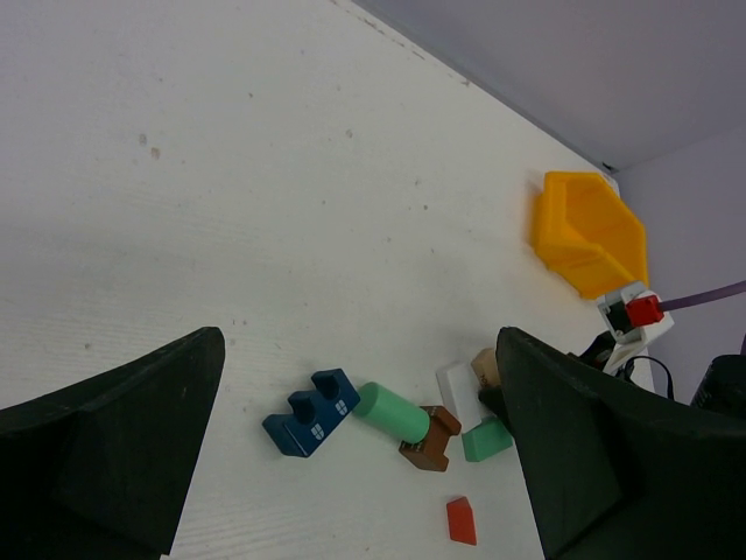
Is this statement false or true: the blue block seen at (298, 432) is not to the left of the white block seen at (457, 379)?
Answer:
false
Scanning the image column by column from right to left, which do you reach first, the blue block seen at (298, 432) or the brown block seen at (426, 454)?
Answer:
the brown block
